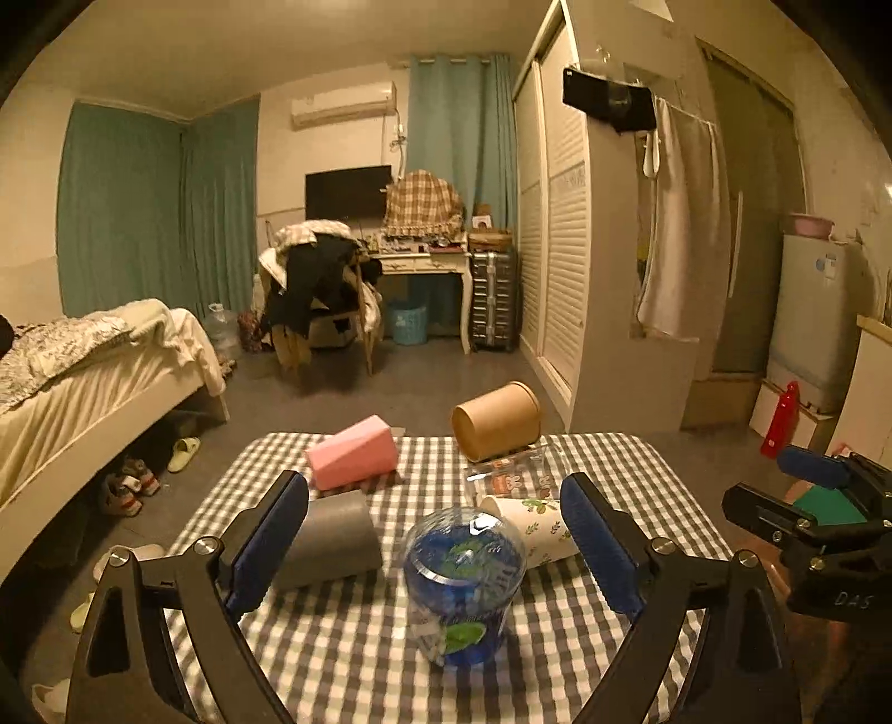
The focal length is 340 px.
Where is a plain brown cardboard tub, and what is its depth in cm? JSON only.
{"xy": [495, 420], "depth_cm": 39.1}
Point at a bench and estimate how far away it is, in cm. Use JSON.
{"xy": [346, 646], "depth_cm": 19.1}
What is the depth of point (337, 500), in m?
0.26
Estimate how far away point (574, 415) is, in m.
1.34
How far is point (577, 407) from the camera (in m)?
1.32
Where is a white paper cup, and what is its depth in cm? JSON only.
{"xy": [532, 528], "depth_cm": 24.0}
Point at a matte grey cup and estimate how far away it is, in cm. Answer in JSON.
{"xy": [331, 540], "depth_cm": 22.8}
